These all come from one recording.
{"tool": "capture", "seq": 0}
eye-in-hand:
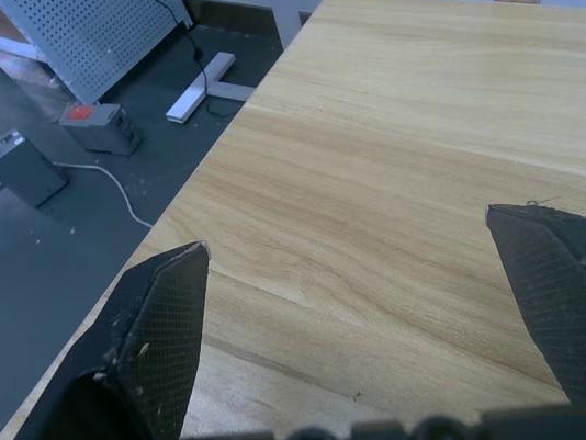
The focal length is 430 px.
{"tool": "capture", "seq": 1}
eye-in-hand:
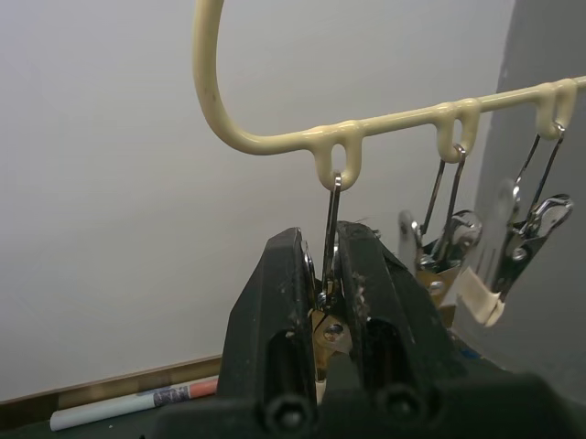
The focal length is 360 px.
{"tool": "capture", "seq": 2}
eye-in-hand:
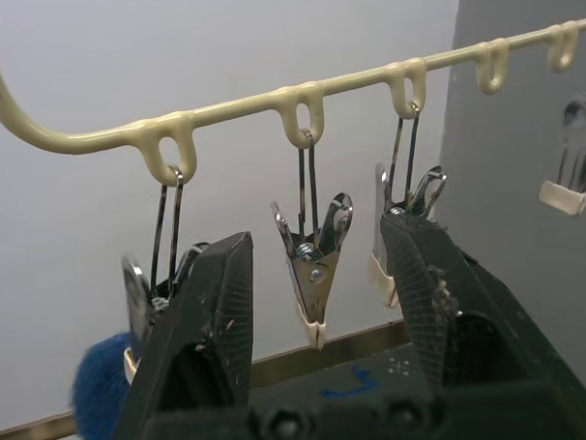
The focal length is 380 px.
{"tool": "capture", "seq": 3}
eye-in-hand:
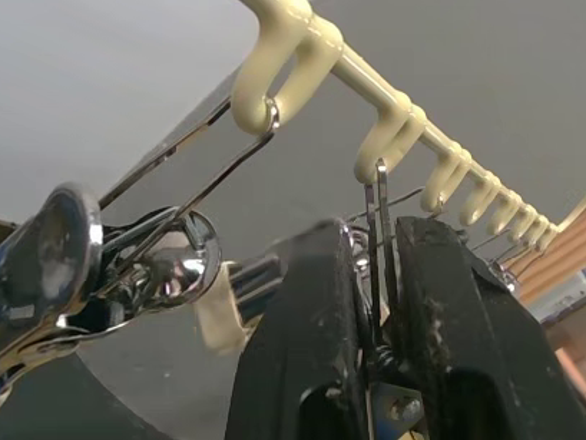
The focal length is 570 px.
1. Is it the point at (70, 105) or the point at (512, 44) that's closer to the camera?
the point at (512, 44)
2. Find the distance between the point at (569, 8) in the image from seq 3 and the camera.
approximately 748 mm
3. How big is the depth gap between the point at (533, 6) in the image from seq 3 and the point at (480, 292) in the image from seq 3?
approximately 696 mm
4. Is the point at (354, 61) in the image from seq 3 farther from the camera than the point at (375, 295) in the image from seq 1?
yes
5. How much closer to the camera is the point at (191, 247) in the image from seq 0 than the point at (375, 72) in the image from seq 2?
42 mm
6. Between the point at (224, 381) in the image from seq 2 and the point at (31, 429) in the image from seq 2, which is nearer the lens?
the point at (224, 381) in the image from seq 2
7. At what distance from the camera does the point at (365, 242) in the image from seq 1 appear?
approximately 86 mm
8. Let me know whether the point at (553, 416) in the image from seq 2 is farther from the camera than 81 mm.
no
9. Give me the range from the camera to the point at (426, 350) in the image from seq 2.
approximately 75 mm
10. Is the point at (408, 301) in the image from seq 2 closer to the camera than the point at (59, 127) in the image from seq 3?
yes
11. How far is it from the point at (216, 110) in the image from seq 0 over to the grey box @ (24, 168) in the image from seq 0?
approximately 518 mm
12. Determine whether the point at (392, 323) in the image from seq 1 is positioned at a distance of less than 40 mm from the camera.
no
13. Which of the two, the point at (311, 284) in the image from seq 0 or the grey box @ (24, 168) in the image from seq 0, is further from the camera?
the grey box @ (24, 168) in the image from seq 0
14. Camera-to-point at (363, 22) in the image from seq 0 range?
approximately 246 mm
